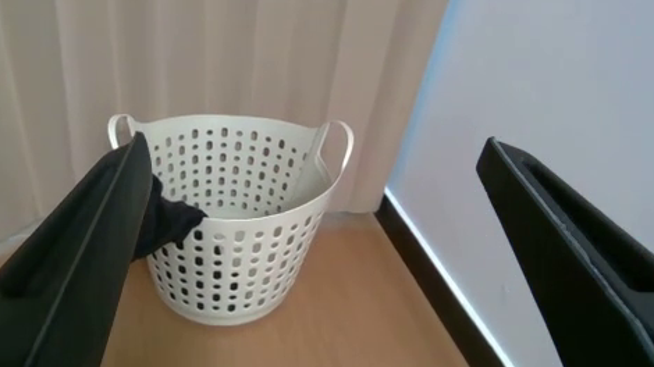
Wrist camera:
The spot at <312, 50> lies at roughly 96 cm from the camera.
The spot at <597, 168> lies at roughly 74 cm from the camera.
The spot at <137, 9> lies at roughly 79 cm from the camera.
The spot at <317, 166> lies at roughly 98 cm from the camera.
